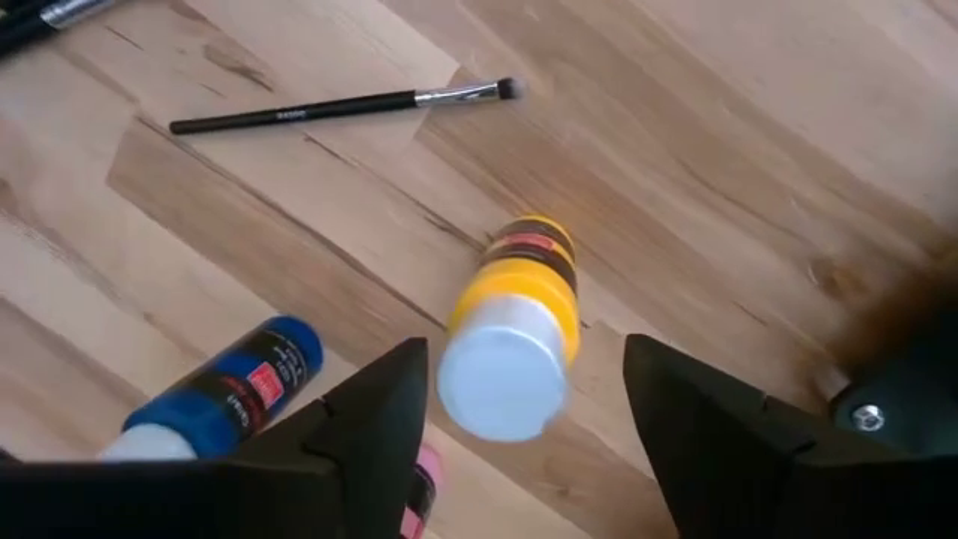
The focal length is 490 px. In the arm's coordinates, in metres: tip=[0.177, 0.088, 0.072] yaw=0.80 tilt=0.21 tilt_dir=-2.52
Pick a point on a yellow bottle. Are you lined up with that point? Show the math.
Yellow bottle: at (514, 325)
Where the gripper would land: (534, 352)
Offset right in the image ≈ -0.003 m
Offset up in the image ≈ 0.011 m
Image right, in the arm's axes = (cos(yaw), sin(yaw)) = (cos(0.80), sin(0.80)) = (0.697, 0.717)
Image up, in the arm's axes = (-sin(yaw), cos(yaw)) = (-0.717, 0.697)
Move = offset right · image right + offset up · image up = -0.003 · (0.697, 0.717) + 0.011 · (-0.717, 0.697) = (-0.010, 0.006) m
New position = tip + move = (0.177, 0.088) + (-0.010, 0.006) = (0.167, 0.094) m
Length of the move = √((-0.010)² + 0.006²) = 0.012 m
Lined up (within 0.02 m)? 0.012 < 0.02, so yes
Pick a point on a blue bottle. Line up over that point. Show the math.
Blue bottle: at (225, 393)
Where the gripper would land: (534, 352)
Offset right in the image ≈ -0.105 m
Offset up in the image ≈ -0.039 m
Image right, in the arm's axes = (cos(yaw), sin(yaw)) = (cos(0.80), sin(0.80)) = (0.697, 0.717)
Image up, in the arm's axes = (-sin(yaw), cos(yaw)) = (-0.717, 0.697)
Move = offset right · image right + offset up · image up = -0.105 · (0.697, 0.717) + (-0.039) · (-0.717, 0.697) = (-0.045, -0.102) m
New position = tip + move = (0.177, 0.088) + (-0.045, -0.102) = (0.132, -0.014) m
Length of the move = √((-0.045)² + (-0.102)²) = 0.111 m
Lined up before moving (within 0.02 m)? 0.111 ≥ 0.02, so no
